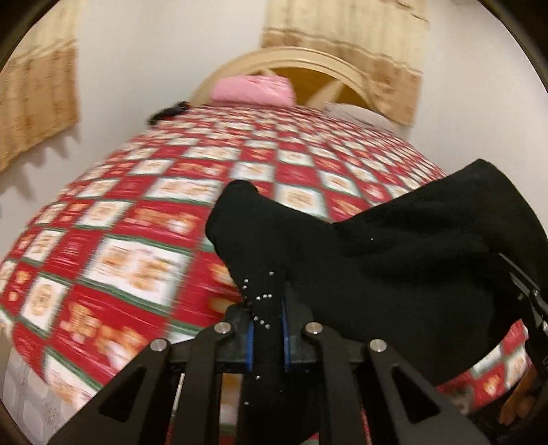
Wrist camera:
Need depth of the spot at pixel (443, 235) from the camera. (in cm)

11.2cm

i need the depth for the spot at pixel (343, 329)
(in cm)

9.9cm

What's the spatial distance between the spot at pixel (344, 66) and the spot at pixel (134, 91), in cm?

189.7cm

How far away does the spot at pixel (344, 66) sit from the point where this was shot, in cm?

129.4cm

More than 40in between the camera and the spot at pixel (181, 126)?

No

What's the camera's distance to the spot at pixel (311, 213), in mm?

335mm

